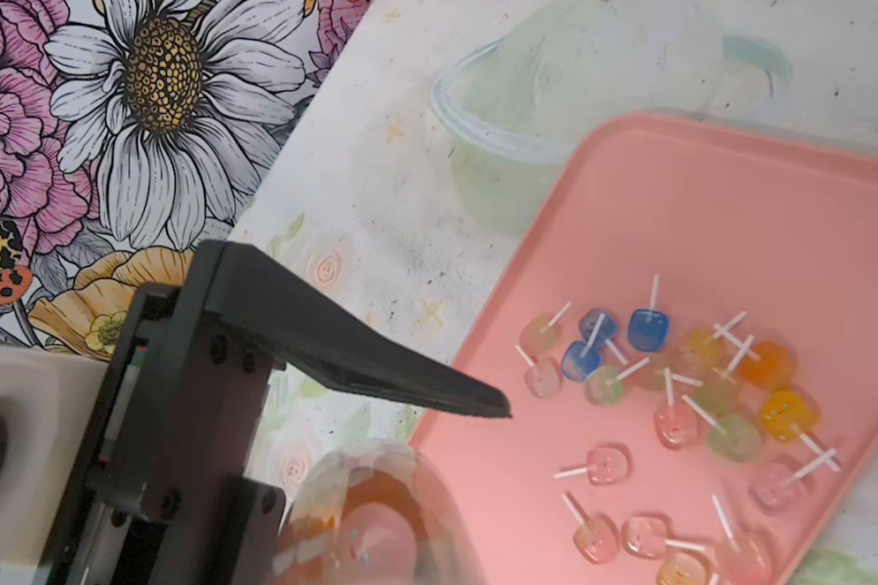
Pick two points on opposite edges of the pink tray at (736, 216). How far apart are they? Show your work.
Physical size ≈ 22.7 cm
Opposite edges: (505, 275), (846, 494)
Size in the image = sqrt((846 - 505)^2 + (494 - 275)^2) = 405 px
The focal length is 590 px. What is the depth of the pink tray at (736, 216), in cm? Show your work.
Distance from the camera = focal length * physical size / size in the image = 590 * 22.7 / 405 = 33.1 cm
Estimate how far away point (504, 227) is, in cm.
44.9
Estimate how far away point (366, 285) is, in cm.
52.9
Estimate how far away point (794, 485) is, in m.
0.289
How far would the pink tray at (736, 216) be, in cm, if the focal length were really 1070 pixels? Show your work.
Distance from the camera = focal length * physical size / size in the image = 1070 * 22.7 / 405 = 60.0 cm
